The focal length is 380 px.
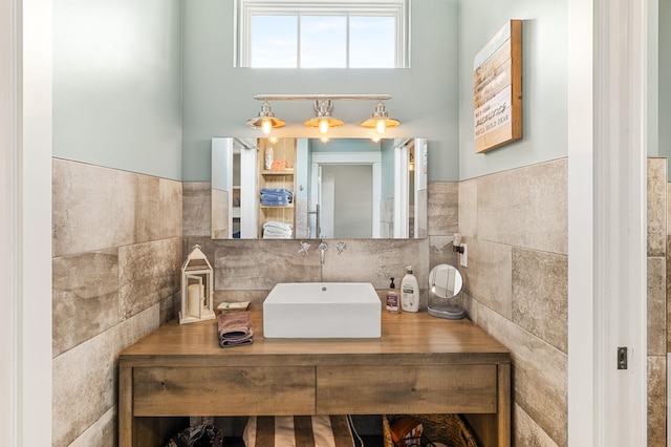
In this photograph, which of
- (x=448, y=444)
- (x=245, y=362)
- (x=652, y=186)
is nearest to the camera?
(x=652, y=186)

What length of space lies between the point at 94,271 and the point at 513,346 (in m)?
1.48

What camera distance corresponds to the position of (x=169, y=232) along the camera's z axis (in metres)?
1.84

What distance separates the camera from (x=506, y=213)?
1.46m

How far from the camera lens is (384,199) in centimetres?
205

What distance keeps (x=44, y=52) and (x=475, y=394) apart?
171cm

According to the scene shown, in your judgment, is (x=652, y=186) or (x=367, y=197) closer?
(x=652, y=186)

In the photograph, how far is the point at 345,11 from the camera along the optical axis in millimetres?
2193

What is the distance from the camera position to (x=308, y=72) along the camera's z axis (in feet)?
6.67

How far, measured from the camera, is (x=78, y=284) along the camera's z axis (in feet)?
3.75

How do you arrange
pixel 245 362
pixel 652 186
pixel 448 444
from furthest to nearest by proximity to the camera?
pixel 448 444 → pixel 245 362 → pixel 652 186

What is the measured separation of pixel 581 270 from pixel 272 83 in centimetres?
168

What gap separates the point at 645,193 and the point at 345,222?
4.28 ft

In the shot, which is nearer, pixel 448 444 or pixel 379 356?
pixel 379 356

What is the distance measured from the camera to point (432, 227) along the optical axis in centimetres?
204

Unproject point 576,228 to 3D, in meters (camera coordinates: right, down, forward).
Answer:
(0.66, 0.01, 1.03)

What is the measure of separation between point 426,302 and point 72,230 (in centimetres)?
162

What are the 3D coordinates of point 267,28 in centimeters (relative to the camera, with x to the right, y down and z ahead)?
(-39, -112, 217)

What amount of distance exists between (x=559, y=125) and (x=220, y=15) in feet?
5.80

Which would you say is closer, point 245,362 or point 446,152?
point 245,362

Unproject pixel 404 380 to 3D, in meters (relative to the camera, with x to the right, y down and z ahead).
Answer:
(0.25, 0.58, 1.39)

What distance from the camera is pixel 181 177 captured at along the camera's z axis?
6.59 feet

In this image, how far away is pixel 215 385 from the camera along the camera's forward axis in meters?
1.37
